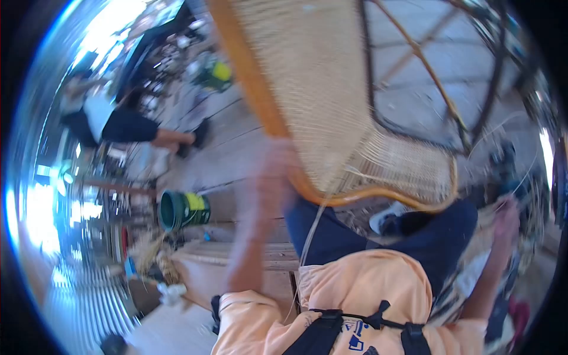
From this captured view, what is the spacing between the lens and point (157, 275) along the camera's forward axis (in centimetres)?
97.2

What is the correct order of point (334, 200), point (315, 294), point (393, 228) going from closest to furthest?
point (315, 294), point (334, 200), point (393, 228)

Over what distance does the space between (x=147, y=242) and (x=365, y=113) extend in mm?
1823

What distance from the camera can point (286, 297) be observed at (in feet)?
2.050

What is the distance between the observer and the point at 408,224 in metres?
0.536

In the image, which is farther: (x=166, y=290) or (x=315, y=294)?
(x=166, y=290)

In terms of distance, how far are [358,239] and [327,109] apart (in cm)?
31.8

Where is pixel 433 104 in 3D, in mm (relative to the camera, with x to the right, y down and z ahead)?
(763, -419, 668)

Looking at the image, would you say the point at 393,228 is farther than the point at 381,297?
Yes

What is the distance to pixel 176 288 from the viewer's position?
90.5 centimetres

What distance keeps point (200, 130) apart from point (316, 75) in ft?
5.087

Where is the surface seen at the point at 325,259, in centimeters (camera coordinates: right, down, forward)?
(9.4, 19.9, 44.0)

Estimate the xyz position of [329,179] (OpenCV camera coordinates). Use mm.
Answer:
(111, -9, 492)

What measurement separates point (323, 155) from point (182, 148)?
1.734 m

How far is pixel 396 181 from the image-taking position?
0.523 m

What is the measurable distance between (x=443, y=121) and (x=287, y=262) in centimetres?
105.5

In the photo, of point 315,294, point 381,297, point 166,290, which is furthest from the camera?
point 166,290

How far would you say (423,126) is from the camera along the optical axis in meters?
0.689

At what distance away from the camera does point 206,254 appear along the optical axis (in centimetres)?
103.6

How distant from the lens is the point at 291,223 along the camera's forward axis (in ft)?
1.671

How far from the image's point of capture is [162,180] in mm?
1926

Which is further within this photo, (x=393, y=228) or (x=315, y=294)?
(x=393, y=228)

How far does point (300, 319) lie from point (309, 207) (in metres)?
0.311
